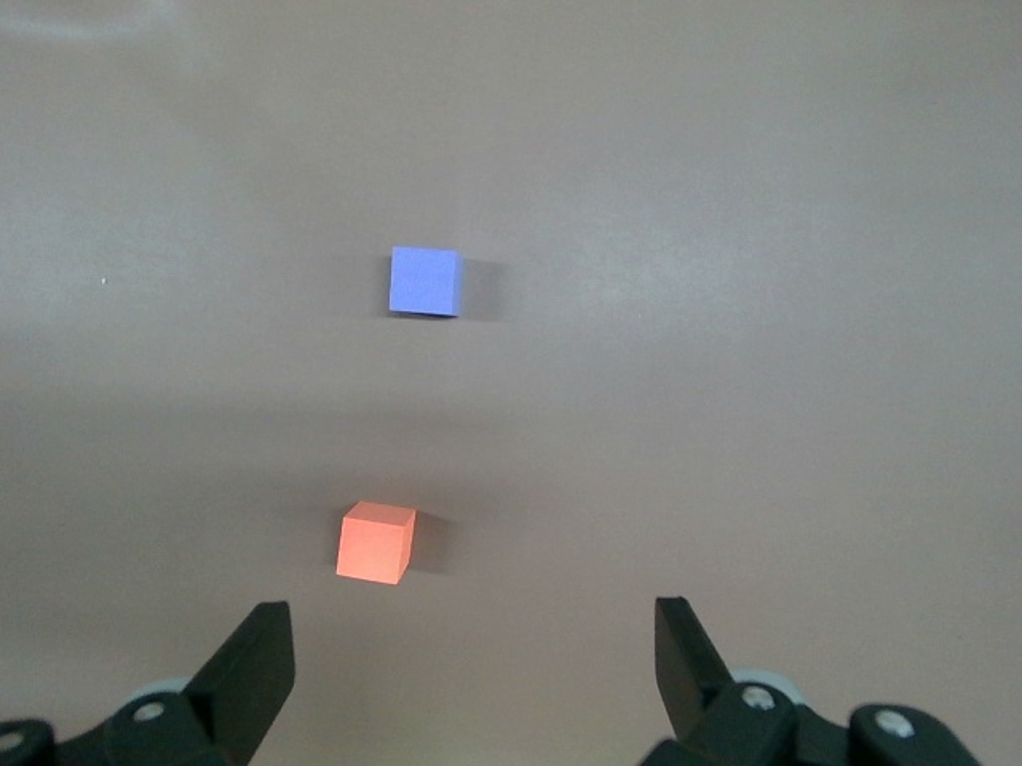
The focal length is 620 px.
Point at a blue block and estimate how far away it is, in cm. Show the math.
Position in the image: (423, 275)
Endpoints: (392, 279), (460, 284)
Span in pixels = sqrt((460 - 392)**2 + (284 - 279)**2) = 68 px
True span ~ 6.5 cm
Depth = focal length * true span / span in pixels = 620 * 6.5 / 68 = 59.3 cm
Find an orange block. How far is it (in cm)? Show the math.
Position in the image: (377, 530)
Endpoints: (370, 579), (381, 505)
Span in pixels = sqrt((381 - 370)**2 + (579 - 505)**2) = 75 px
True span ~ 7.4 cm
Depth = focal length * true span / span in pixels = 620 * 7.4 / 75 = 61.2 cm
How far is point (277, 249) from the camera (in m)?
0.639
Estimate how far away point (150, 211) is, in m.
0.640
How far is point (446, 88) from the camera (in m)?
0.615
